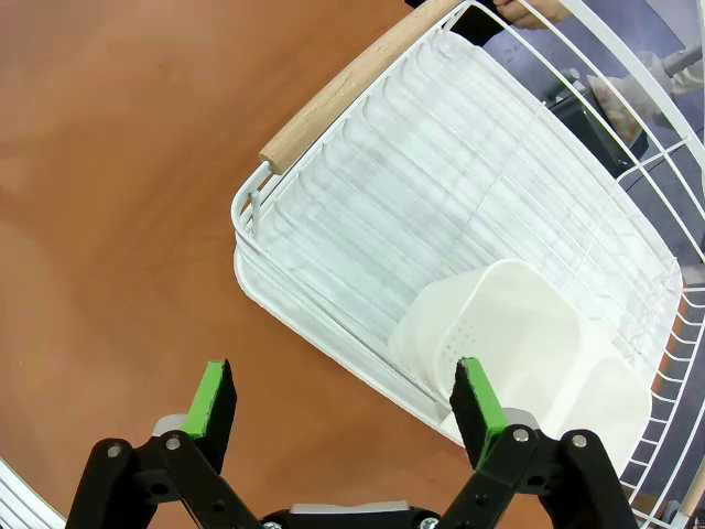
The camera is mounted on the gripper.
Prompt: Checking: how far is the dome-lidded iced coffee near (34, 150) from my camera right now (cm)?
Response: Not in this picture.

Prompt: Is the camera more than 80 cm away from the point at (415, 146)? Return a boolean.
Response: False

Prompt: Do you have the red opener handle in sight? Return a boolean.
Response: False

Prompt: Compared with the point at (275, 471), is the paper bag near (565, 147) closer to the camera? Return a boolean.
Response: No paper bag visible.

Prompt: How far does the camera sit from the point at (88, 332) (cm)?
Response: 27

